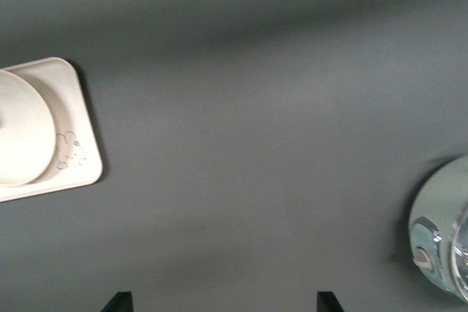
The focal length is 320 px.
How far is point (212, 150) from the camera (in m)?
0.56
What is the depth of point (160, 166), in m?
0.57
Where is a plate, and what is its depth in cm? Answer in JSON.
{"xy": [10, 130], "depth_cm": 56.4}
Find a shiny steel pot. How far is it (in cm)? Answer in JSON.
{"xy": [465, 240], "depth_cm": 54.8}
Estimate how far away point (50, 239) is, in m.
0.61
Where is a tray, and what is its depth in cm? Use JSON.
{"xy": [76, 158], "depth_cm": 56.9}
